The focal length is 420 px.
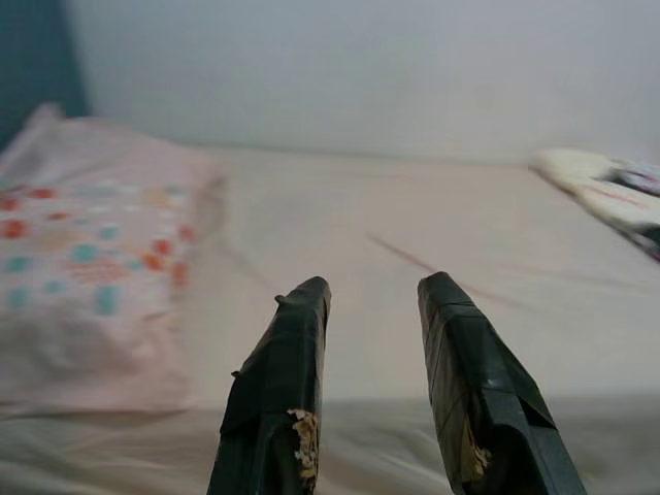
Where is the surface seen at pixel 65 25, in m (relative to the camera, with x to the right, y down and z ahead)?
(-0.592, -0.486, 0.934)

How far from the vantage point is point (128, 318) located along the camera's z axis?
47.5 centimetres

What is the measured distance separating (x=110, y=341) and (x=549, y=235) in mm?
850

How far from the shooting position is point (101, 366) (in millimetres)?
457

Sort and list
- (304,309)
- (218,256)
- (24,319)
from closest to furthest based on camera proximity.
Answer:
(304,309) → (24,319) → (218,256)

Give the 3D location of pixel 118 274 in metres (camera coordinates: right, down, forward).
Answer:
(-0.254, 0.039, 0.500)

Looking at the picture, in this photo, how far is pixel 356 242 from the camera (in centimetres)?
81.9

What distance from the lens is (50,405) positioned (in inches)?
17.62

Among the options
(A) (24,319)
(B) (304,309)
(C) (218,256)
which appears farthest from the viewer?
(C) (218,256)

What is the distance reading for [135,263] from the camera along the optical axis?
527 millimetres

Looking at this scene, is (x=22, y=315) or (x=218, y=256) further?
(x=218, y=256)

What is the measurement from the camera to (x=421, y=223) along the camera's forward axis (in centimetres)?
89.5

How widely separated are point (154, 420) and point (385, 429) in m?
0.272

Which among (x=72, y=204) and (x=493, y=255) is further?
(x=493, y=255)

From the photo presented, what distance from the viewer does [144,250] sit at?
0.553 m

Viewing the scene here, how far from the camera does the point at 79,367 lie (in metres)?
0.453

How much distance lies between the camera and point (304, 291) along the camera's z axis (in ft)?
0.300

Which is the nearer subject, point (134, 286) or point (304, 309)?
point (304, 309)

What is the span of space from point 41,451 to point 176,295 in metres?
0.222

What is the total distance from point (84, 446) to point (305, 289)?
0.504m

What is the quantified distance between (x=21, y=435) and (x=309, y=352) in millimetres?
532

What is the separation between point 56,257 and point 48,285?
4.1 centimetres

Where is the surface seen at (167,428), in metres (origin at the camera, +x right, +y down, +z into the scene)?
(-0.186, 0.213, 0.477)
